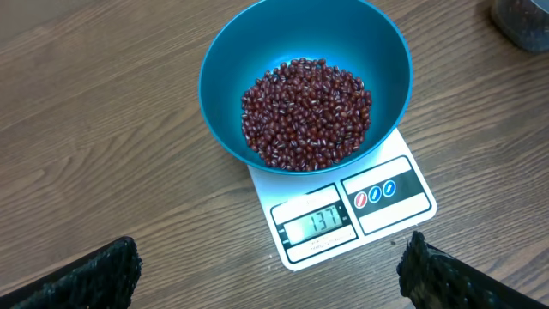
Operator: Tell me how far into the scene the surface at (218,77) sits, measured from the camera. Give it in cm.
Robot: 25.4
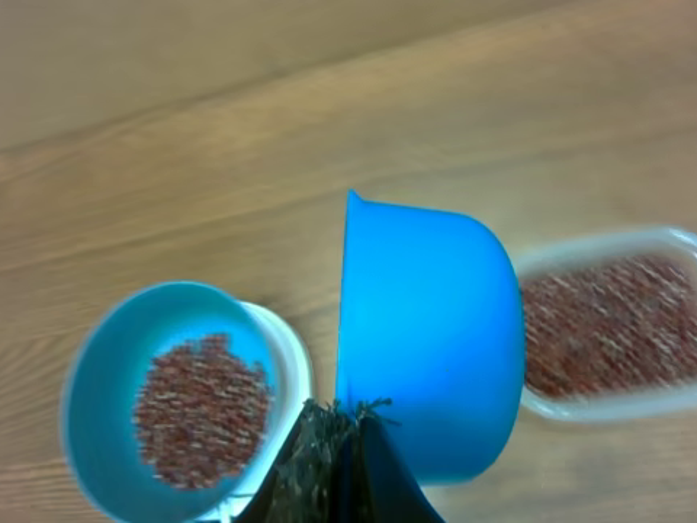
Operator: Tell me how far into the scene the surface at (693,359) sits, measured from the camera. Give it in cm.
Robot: 31.3
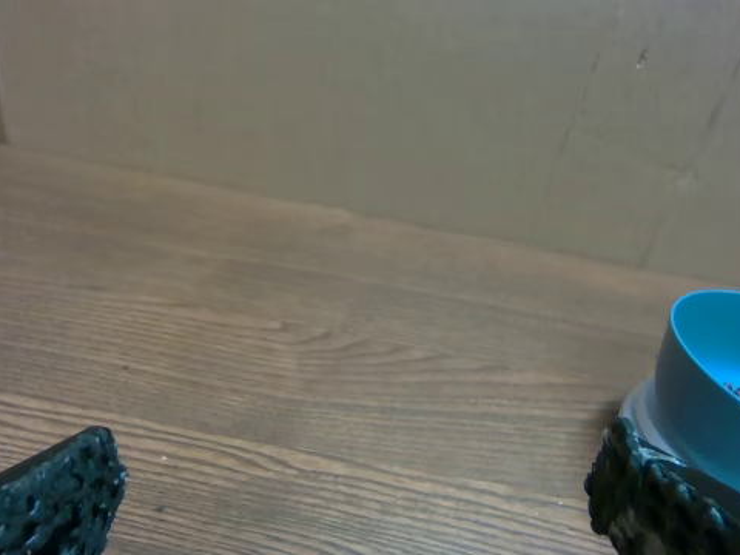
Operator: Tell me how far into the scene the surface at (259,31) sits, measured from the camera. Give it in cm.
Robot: 53.3
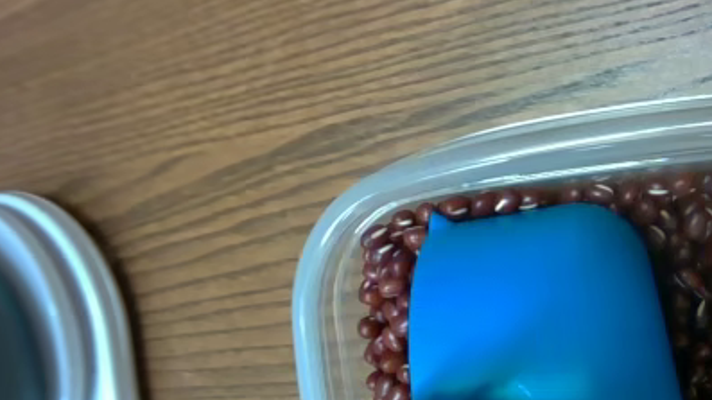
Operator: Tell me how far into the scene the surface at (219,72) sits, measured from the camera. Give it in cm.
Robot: 26.3
